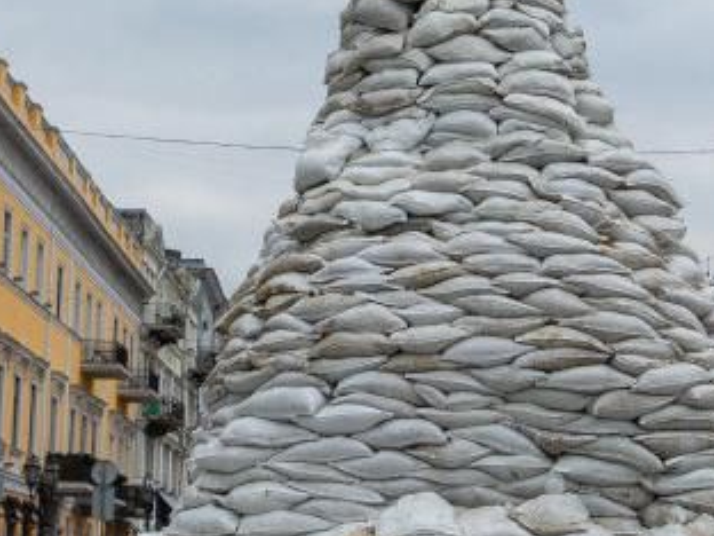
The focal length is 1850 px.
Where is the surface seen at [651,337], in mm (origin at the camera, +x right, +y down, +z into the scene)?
(1570, 372, 9799)

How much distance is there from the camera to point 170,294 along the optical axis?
74112 millimetres

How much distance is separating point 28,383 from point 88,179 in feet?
31.8

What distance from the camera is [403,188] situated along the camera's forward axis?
10.3m

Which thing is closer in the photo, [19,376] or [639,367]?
[639,367]

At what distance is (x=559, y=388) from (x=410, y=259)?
108cm

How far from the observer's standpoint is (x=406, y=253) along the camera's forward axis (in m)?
9.94

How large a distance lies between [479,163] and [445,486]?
192 cm

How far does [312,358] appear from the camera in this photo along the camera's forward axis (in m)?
9.88

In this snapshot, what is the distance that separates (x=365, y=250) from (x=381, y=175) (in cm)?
52

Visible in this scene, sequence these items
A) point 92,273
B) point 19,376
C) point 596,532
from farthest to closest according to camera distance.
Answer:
point 92,273
point 19,376
point 596,532

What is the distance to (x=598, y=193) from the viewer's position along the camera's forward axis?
10357 mm

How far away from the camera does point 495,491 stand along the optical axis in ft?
31.1

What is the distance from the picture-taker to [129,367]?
5940cm

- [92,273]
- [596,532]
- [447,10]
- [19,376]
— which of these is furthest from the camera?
[92,273]

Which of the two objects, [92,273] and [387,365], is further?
[92,273]

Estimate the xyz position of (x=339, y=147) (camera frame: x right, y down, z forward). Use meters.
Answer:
(-0.10, -0.70, 10.77)

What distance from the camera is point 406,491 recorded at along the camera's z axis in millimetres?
9453

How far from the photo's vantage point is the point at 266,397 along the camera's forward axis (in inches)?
387

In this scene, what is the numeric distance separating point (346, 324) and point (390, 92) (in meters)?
1.75

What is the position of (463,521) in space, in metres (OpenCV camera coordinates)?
(0.53, 1.26, 9.18)

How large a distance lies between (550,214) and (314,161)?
151 centimetres
